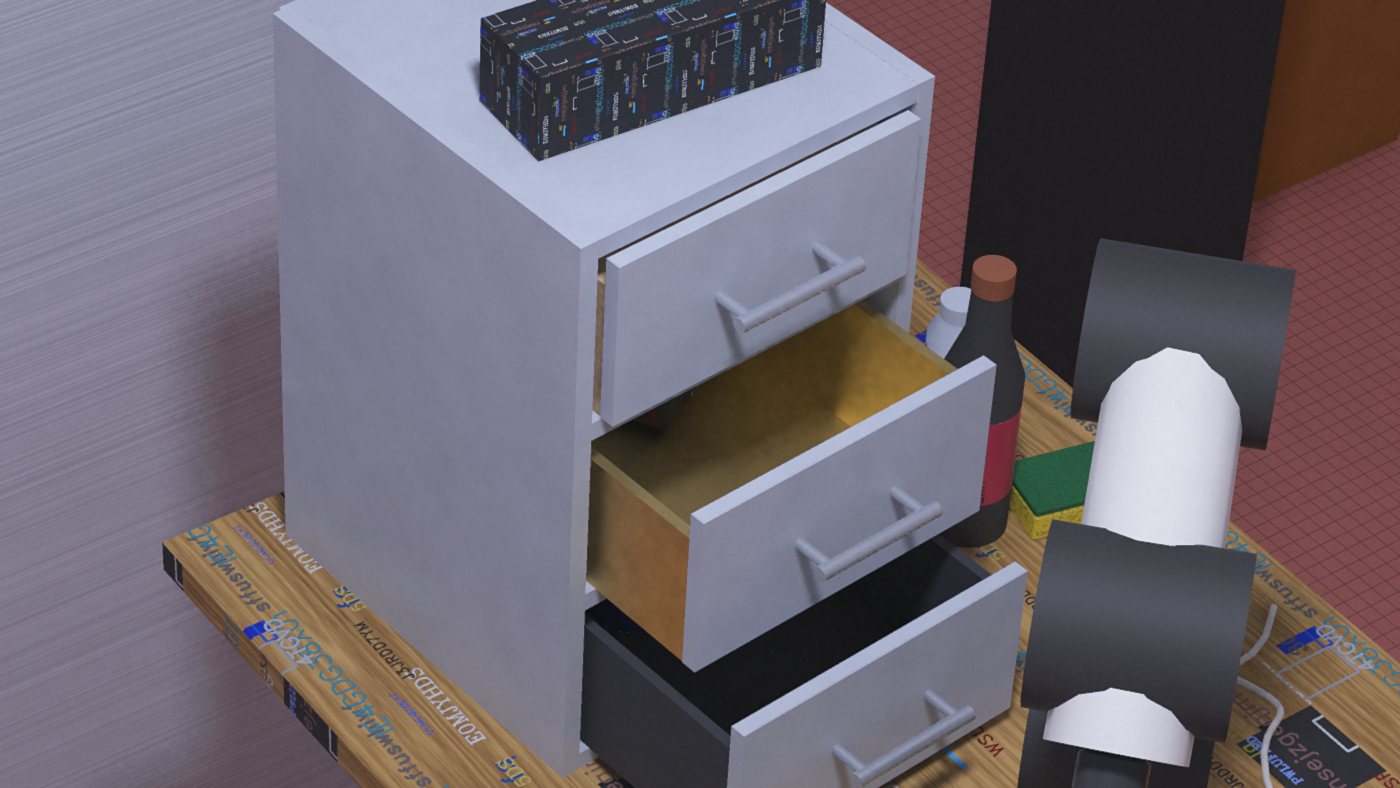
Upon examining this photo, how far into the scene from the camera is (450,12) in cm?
265.6

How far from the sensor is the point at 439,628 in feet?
9.217

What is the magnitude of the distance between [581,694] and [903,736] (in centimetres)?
21.5

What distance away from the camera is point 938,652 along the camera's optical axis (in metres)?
2.705

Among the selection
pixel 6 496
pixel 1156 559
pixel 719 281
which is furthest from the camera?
pixel 6 496

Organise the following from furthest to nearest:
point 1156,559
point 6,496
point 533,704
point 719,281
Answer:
point 6,496 > point 533,704 > point 719,281 > point 1156,559

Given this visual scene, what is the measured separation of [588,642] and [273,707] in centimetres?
93.8

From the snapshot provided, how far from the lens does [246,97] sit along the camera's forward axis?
316.4 cm

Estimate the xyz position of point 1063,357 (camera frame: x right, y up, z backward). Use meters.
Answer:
(0.376, 0.038, -4.272)

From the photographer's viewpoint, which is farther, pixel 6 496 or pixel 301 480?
pixel 6 496

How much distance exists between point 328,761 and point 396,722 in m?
0.898

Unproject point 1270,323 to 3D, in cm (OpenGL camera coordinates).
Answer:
(33.0, 4.1, -238.8)

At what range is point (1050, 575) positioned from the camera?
2.291m

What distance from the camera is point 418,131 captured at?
2.564 metres

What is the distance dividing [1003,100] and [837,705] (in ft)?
5.364

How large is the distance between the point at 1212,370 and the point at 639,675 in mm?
480

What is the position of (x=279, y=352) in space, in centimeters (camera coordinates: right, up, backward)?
(-34.0, 3.4, -334.4)

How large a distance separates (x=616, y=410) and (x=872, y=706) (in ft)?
0.922

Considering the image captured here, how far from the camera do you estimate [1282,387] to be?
14.986 feet

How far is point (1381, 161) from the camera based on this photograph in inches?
192.93

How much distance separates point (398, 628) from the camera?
285.6 centimetres

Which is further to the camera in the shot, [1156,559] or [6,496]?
[6,496]
